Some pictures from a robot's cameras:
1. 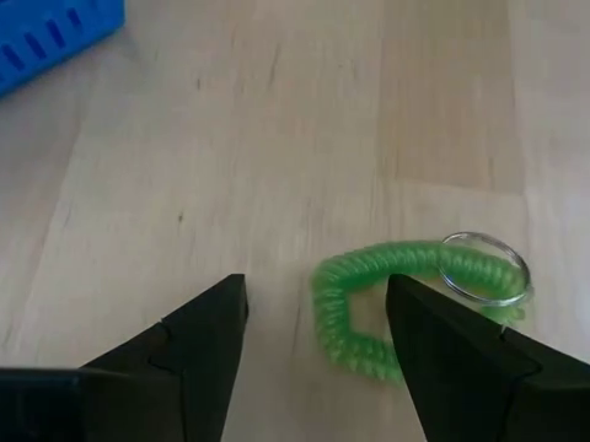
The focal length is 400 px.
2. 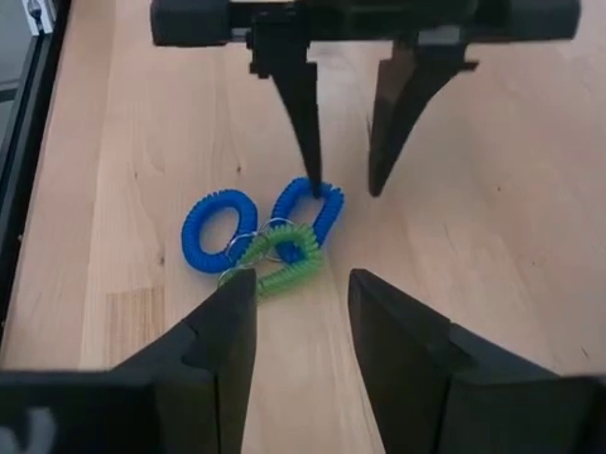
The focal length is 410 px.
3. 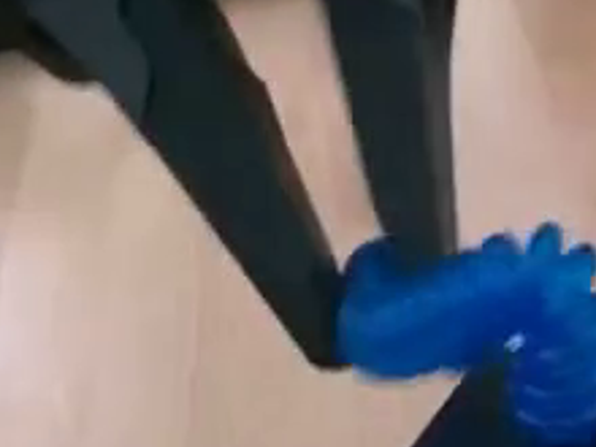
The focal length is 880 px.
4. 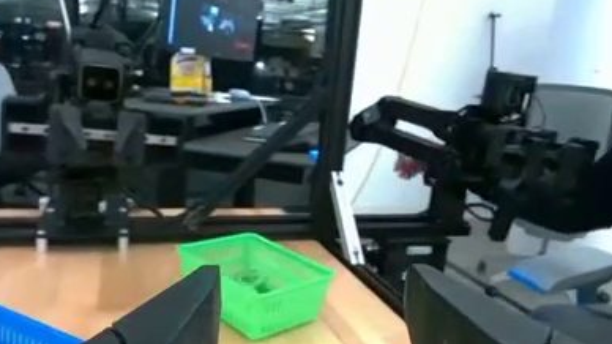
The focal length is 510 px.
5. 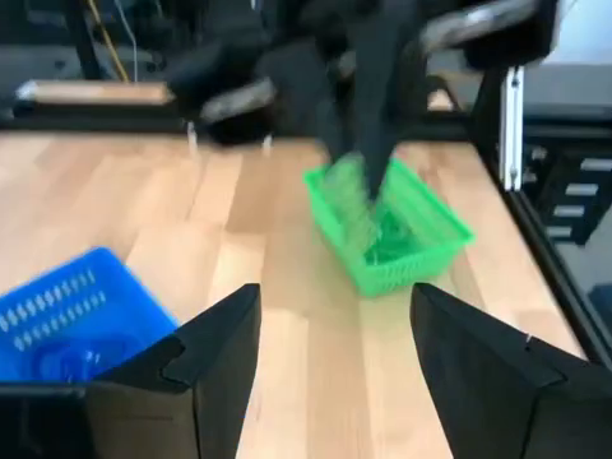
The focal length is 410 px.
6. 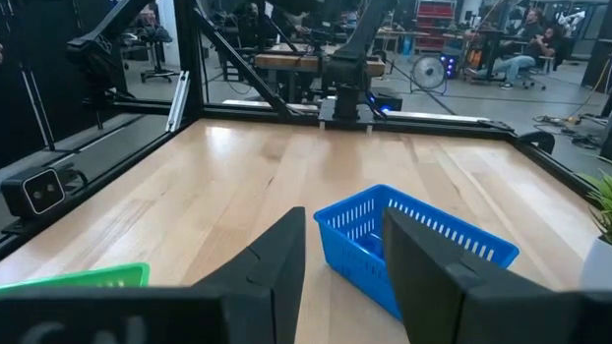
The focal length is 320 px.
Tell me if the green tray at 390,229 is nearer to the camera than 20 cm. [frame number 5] no
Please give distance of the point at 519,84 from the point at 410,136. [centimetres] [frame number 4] 21.8
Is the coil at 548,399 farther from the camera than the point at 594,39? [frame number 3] no
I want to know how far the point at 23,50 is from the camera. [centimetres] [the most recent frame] 250.9
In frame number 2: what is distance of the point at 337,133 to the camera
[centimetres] 26.9
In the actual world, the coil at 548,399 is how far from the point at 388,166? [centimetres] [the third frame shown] 3.4
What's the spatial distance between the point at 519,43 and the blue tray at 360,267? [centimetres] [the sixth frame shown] 428.2
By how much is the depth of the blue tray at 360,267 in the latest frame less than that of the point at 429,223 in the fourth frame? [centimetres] 67.0
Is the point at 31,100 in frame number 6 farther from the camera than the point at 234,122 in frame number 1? yes
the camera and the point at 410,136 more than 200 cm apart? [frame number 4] no
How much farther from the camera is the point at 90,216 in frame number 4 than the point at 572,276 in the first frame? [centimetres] 58.2
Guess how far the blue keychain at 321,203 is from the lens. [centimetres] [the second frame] 24.1
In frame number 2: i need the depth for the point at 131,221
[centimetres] 24.1
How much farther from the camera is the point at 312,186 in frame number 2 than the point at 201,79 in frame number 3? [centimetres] 11.3
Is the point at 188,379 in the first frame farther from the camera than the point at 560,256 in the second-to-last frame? no
